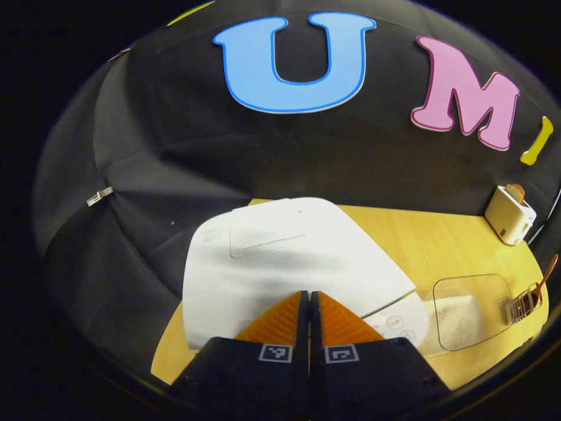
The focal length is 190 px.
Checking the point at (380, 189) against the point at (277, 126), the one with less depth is the point at (277, 126).
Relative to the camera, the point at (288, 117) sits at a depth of 351 millimetres.
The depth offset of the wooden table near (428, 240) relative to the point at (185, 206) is -191 millimetres.
